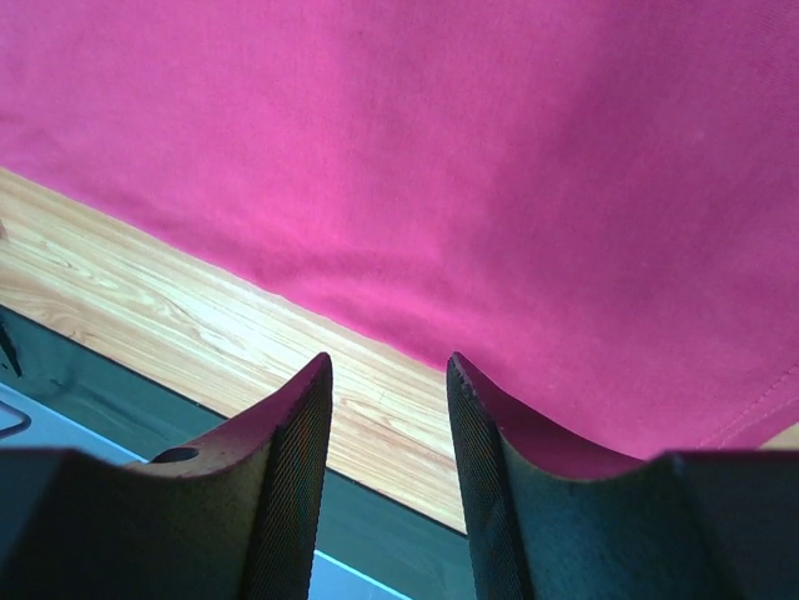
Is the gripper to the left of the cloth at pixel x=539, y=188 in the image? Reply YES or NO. YES.
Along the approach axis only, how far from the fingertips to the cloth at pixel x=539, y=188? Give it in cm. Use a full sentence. In the gripper's forward direction, the gap from the tips to the cloth at pixel x=539, y=188 measures 4.0cm.
